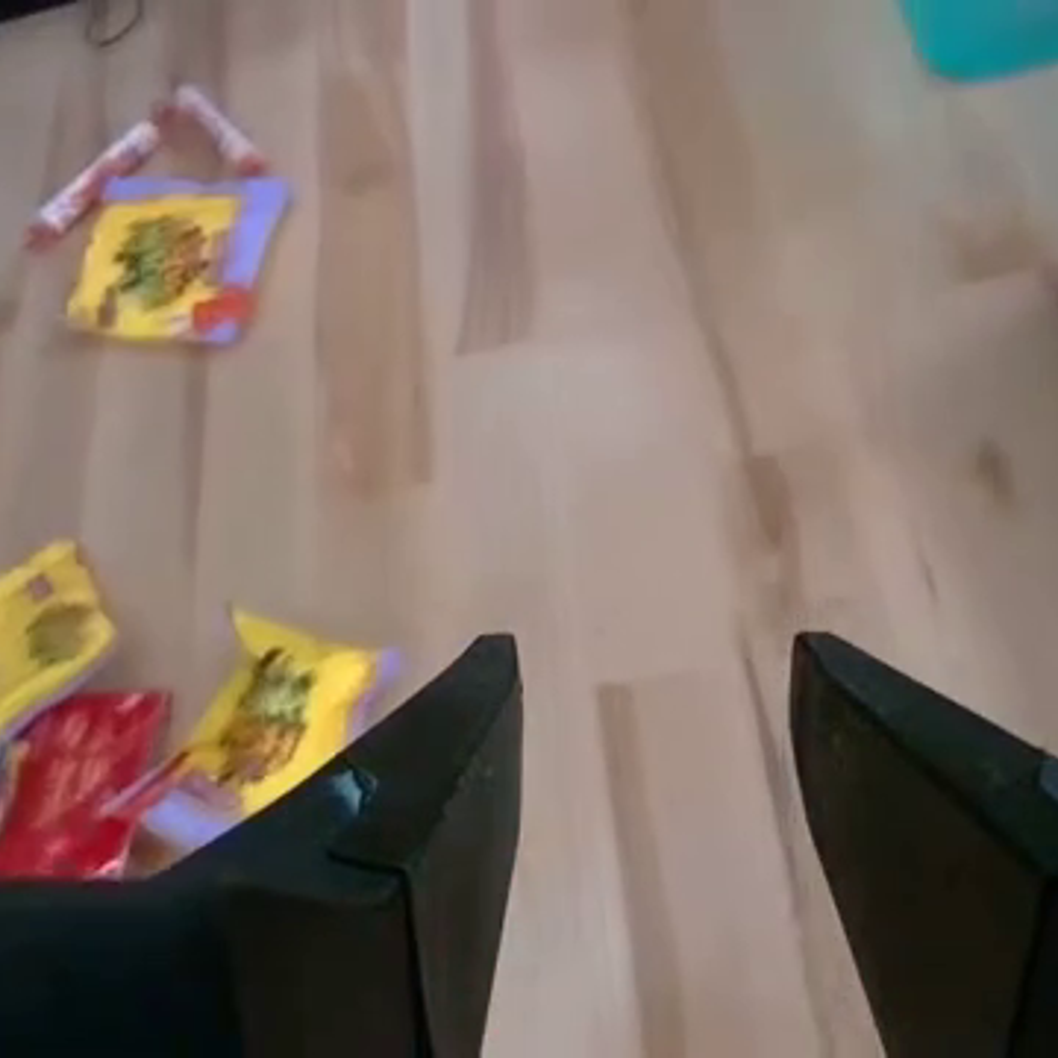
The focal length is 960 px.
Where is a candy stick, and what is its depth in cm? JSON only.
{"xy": [139, 142], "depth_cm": 41.6}
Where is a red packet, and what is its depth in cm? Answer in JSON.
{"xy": [10, 824], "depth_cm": 26.6}
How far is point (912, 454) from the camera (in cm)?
28.9
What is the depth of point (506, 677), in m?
0.09
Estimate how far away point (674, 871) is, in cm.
25.2
